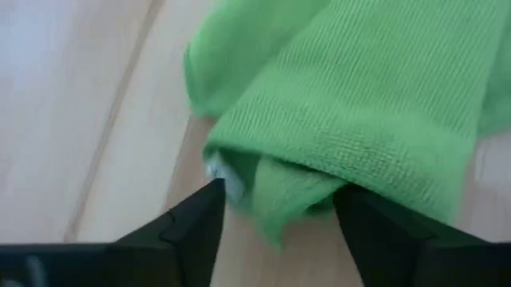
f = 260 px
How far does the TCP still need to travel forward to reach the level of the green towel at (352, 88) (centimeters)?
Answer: 0.6
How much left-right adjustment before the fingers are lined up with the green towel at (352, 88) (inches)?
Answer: 1.1 right
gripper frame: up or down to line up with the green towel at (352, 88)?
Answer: up
